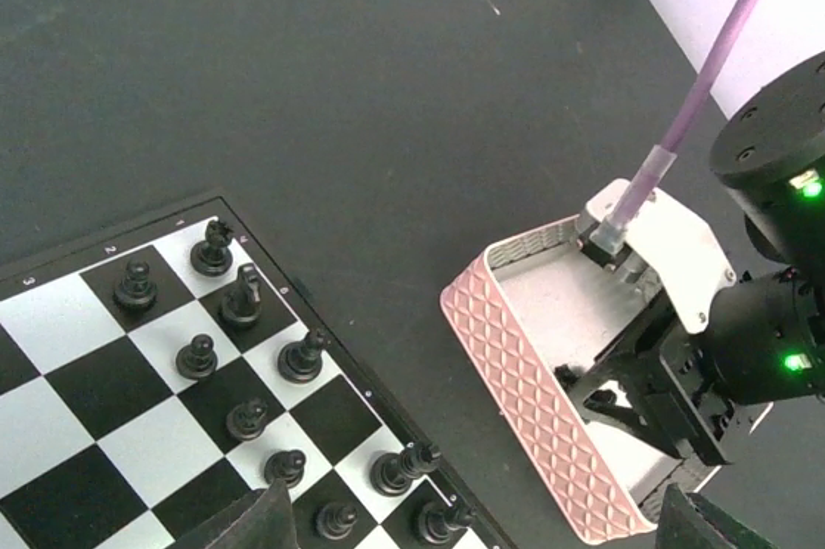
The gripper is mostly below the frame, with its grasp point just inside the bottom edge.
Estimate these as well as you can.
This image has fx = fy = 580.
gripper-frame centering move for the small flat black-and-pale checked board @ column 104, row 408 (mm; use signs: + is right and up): -141, -50
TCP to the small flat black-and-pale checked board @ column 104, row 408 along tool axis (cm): 10.6
